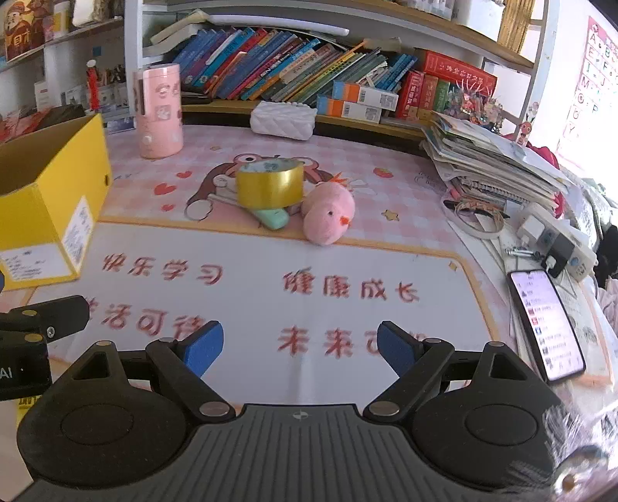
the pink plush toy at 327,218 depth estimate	29.5 cm
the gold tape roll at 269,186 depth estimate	31.4 cm
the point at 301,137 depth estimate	53.2 cm
